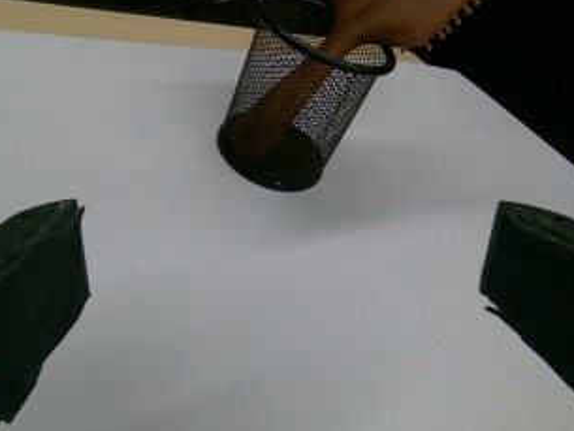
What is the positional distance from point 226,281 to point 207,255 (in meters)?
0.019

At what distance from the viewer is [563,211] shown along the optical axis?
436 millimetres

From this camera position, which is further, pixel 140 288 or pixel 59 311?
pixel 140 288

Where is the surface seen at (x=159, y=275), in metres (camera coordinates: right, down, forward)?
(-0.064, 0.030, 0.200)

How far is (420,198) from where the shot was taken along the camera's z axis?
1.131 feet

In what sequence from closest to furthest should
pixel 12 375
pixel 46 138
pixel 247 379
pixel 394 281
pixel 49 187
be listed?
pixel 12 375 → pixel 247 379 → pixel 49 187 → pixel 46 138 → pixel 394 281

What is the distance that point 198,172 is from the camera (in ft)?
0.859

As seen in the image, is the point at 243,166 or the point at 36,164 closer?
the point at 36,164

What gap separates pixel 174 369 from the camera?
173 millimetres

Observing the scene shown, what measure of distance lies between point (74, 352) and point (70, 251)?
4.33 inches

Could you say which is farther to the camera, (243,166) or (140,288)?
(243,166)

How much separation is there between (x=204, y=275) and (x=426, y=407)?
131 mm

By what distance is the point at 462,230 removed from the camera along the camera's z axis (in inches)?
13.26

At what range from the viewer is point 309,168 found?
0.279 m

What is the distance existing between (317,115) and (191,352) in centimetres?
14.9

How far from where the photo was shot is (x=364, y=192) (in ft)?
1.046

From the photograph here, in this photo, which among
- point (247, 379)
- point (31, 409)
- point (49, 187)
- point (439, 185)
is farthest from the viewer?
point (439, 185)

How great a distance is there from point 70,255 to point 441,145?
0.414 metres

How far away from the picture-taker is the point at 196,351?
182 millimetres

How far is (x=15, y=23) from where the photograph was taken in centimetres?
32.7

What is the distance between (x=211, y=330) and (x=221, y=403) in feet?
0.111

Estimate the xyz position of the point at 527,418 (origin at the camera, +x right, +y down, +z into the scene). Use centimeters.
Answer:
(13.2, 11.2, 23.3)

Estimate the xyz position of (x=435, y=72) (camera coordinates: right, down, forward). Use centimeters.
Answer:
(20.8, -20.2, 58.9)
